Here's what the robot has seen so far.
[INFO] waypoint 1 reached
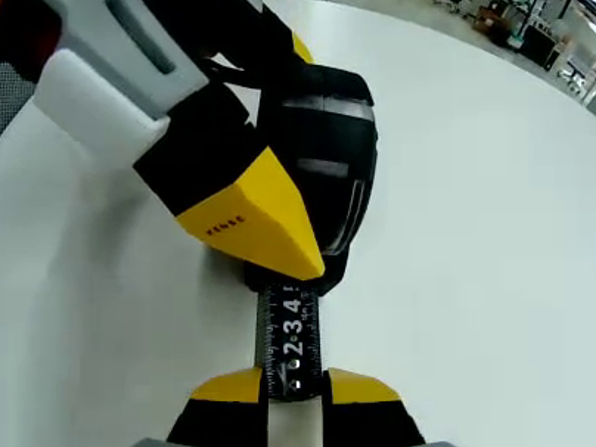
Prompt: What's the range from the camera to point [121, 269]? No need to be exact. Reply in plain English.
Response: The z-distance from the camera to point [121, 269] is 5 inches.

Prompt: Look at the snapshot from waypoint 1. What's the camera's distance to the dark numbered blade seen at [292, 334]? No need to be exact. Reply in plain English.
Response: From where the picture was taken, the dark numbered blade seen at [292, 334] is about 5 inches away.

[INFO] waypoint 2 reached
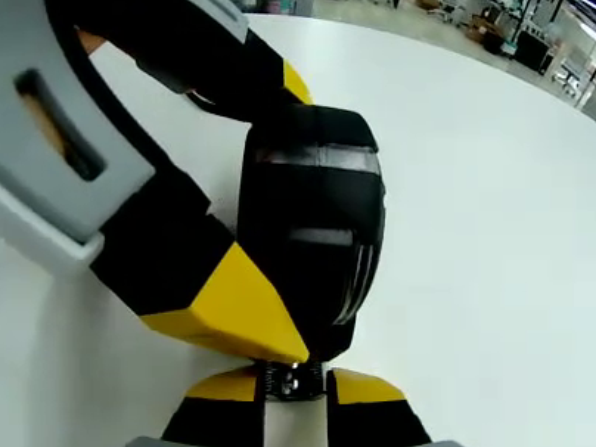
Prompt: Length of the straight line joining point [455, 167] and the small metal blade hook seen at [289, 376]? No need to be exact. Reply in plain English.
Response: distance from point [455, 167] to the small metal blade hook seen at [289, 376] is roughly 8 inches

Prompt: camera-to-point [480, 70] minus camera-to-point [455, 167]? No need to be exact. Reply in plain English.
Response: With point [455, 167] set to zero depth, point [480, 70] sits at 7 inches.

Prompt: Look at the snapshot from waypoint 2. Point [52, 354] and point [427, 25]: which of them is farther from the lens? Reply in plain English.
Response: Of point [52, 354] and point [427, 25], the one sitting further away is point [427, 25].

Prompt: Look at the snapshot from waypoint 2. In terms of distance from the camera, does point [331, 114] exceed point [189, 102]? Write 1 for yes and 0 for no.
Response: 0

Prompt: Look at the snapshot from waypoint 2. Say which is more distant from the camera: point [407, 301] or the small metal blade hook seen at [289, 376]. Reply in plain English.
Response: Of the pair point [407, 301] and the small metal blade hook seen at [289, 376], the one farther out is point [407, 301].

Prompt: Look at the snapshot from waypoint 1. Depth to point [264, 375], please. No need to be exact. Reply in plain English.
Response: Point [264, 375] appears at a camera distance of 4 inches.

